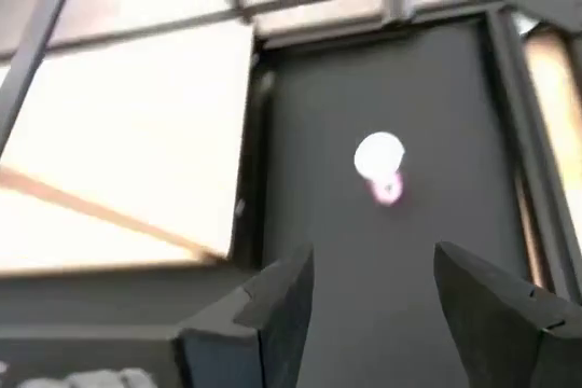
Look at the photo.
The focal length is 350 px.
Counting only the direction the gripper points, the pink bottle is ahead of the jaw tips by eleven centimetres.
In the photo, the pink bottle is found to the right of the gripper.
